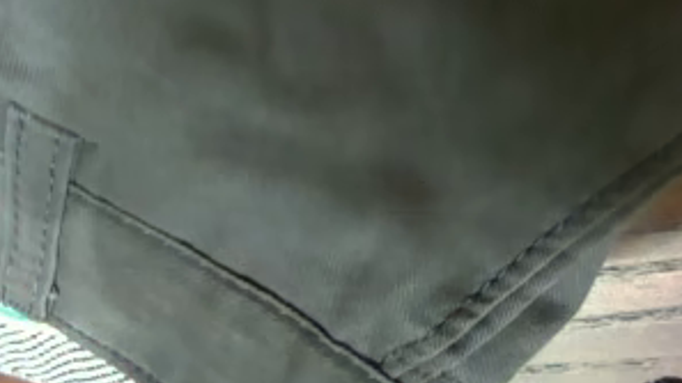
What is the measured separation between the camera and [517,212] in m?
0.11

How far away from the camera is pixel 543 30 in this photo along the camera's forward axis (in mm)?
97

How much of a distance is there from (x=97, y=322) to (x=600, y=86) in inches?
3.62

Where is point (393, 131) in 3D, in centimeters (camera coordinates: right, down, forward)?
(0.7, -0.9, 10.7)

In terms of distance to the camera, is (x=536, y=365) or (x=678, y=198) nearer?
(x=678, y=198)

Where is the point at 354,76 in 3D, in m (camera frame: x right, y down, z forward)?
(0.002, -0.016, 0.104)

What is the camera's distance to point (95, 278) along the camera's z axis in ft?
0.41

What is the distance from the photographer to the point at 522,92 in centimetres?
10.2

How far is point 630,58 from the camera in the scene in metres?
0.10

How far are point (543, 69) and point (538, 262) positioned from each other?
0.093ft

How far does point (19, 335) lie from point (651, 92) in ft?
0.39

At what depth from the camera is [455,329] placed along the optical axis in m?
0.11

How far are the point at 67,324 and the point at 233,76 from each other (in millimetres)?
61

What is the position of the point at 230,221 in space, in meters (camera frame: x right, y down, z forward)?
(-0.017, 0.005, 0.116)

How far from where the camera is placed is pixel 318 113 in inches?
4.23

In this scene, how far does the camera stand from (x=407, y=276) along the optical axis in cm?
11.3

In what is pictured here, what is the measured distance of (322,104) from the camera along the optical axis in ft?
0.35

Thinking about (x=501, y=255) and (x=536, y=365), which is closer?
(x=501, y=255)

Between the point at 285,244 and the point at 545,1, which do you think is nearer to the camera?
the point at 545,1

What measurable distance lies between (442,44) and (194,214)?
0.05m

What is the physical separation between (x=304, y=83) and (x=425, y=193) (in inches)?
0.94
